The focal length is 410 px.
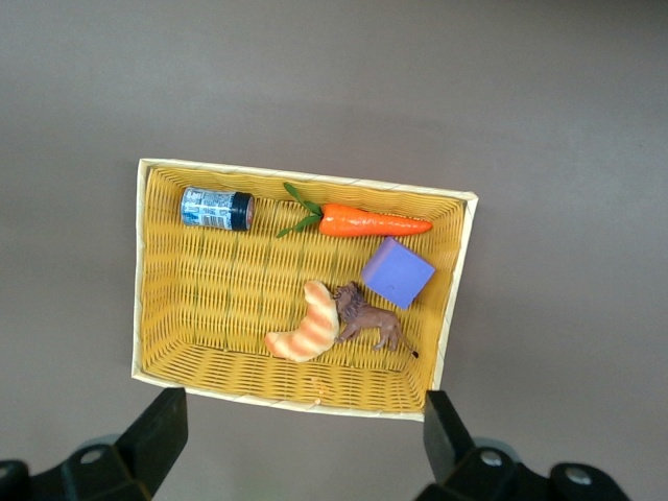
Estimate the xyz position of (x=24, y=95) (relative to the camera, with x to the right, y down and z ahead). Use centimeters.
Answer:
(-39.8, -20.0, 51.1)

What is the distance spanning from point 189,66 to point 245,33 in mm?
81

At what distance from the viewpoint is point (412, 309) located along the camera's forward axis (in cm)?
54.1

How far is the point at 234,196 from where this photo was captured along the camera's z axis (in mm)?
485

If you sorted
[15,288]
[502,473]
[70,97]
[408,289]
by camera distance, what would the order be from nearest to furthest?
1. [502,473]
2. [408,289]
3. [70,97]
4. [15,288]

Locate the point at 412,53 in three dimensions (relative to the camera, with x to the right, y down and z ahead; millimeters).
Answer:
(93, -243, 491)

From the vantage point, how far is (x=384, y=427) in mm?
581

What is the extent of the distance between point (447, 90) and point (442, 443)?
18.42 inches

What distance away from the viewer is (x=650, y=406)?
0.565m

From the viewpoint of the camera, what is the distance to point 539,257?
1.745 ft

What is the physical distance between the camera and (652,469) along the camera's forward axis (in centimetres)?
58.0

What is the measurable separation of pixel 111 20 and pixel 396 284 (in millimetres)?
475

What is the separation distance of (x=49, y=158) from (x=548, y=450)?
79.9cm

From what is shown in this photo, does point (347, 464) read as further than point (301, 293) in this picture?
Yes

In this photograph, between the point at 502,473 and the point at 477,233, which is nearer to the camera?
the point at 502,473

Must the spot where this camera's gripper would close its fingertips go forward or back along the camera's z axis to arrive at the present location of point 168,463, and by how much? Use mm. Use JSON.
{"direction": "back", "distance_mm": 30}

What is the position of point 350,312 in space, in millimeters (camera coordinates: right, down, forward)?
(17, 77, 518)

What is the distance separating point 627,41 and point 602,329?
0.366m

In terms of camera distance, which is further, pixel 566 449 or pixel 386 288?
pixel 566 449

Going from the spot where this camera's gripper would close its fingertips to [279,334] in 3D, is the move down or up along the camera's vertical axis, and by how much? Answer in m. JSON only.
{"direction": "down", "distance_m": 0.051}

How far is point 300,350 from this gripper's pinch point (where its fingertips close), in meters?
0.368

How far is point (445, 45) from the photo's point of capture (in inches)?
19.24

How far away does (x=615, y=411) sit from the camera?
0.567m

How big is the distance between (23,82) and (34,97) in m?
0.021

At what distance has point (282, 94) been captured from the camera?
503 mm

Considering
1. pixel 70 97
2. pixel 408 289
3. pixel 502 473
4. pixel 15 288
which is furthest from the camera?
pixel 15 288

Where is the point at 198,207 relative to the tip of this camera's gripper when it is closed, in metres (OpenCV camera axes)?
(-0.152, -0.113, 0.313)
